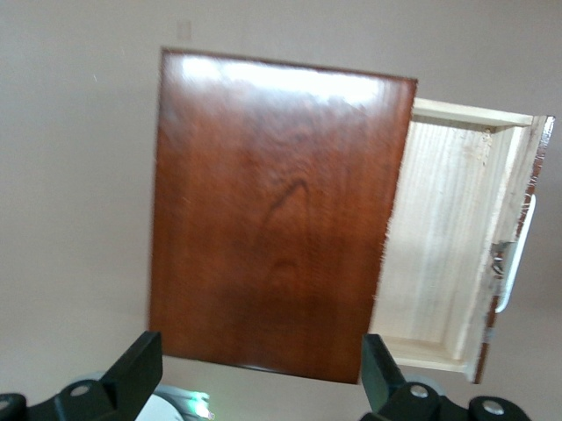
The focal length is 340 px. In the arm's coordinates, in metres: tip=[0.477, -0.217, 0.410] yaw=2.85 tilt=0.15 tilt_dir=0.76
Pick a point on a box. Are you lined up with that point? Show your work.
Box: pixel (272, 210)
Where the gripper would land: (287, 232)
Offset right in the picture ~ -0.015 m
Offset up in the picture ~ 0.023 m
Picture right, in the arm's axes = (cos(yaw), sin(yaw)) = (cos(2.85), sin(2.85)) = (-0.958, 0.287)
Picture up, in the arm's axes = (-sin(yaw), cos(yaw)) = (-0.287, -0.958)
Move = offset right * picture right + offset up * picture up = -0.015 * (-0.958, 0.287) + 0.023 * (-0.287, -0.958) = (0.008, -0.026) m
Target = tip + move = (0.477, -0.217) + (0.008, -0.026) = (0.485, -0.243) m
Length of the move = sqrt(0.008**2 + (-0.026)**2) = 0.027 m
Lined up (within 0.02 m)? 0.027 >= 0.02, so no
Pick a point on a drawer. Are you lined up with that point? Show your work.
Drawer: pixel (440, 246)
Where the gripper would land: (287, 232)
Offset right in the picture ~ 0.198 m
Offset up in the picture ~ -0.047 m
Picture right, in the arm's axes = (cos(yaw), sin(yaw)) = (cos(2.85), sin(2.85)) = (-0.958, 0.287)
Picture up, in the arm's axes = (-sin(yaw), cos(yaw)) = (-0.287, -0.958)
Move = offset right * picture right + offset up * picture up = 0.198 * (-0.958, 0.287) + (-0.047) * (-0.287, -0.958) = (-0.176, 0.102) m
Target = tip + move = (0.477, -0.217) + (-0.176, 0.102) = (0.301, -0.115) m
Length of the move = sqrt((-0.176)**2 + 0.102**2) = 0.203 m
Lined up (within 0.02 m)? 0.203 >= 0.02, so no
